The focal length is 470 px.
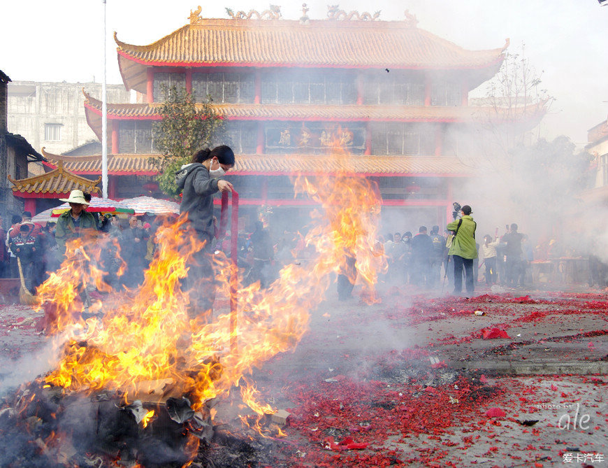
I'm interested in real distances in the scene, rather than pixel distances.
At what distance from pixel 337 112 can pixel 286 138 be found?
2686 mm

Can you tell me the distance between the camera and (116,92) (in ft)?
144

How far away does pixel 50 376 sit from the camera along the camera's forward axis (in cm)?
305

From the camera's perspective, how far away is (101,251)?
7824mm

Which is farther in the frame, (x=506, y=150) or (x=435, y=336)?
(x=506, y=150)

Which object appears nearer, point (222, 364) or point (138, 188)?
point (222, 364)

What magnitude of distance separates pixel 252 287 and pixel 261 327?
53 centimetres

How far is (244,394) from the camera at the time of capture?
368 centimetres

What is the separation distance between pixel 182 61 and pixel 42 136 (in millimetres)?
27542

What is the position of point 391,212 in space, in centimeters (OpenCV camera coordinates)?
(420, -104, 2252)

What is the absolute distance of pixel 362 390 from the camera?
3.91 m

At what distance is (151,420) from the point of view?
262cm

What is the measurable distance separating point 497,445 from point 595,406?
108 cm

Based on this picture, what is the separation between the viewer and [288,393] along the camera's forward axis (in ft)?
12.7

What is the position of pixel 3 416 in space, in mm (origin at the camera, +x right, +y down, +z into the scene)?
(-1706, 1037, 2672)

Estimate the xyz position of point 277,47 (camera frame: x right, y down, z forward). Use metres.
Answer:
(-1.34, -9.57, 24.11)

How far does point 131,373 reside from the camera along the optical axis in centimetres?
307

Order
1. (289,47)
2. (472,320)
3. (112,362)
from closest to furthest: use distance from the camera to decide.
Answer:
1. (112,362)
2. (472,320)
3. (289,47)

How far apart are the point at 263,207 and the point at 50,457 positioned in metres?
16.3

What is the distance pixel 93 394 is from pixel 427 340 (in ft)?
12.5

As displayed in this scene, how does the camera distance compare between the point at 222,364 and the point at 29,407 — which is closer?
the point at 29,407

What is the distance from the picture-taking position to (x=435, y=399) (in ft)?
12.2

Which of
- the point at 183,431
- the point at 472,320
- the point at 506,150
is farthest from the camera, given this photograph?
the point at 506,150
